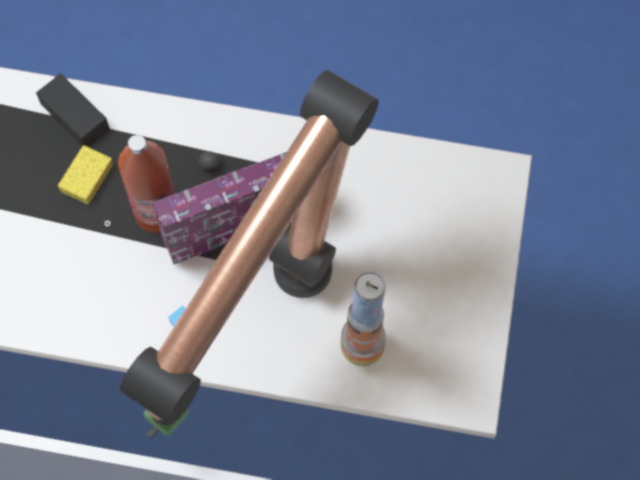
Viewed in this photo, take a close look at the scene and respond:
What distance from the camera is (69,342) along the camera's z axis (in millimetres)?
2366

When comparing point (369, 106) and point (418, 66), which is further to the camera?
point (418, 66)

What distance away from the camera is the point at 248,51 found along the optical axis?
3.62 meters

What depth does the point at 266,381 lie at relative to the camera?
2340mm

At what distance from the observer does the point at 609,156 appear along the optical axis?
350.4 cm

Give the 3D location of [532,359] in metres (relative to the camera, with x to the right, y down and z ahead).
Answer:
(0.568, 0.319, 3.271)

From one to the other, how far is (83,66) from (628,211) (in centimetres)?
162.9

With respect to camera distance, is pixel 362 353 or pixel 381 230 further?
pixel 381 230

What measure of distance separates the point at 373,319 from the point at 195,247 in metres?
0.43

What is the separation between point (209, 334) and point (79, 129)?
716 mm

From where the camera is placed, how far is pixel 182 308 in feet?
7.73

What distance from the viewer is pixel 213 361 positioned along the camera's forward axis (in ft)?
7.72

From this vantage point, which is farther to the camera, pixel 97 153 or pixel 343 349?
pixel 97 153

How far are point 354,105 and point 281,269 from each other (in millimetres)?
534

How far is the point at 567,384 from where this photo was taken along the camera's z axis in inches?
127.79

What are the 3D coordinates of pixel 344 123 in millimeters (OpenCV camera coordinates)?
(39, -186, 1953)

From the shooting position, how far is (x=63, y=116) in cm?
249.3
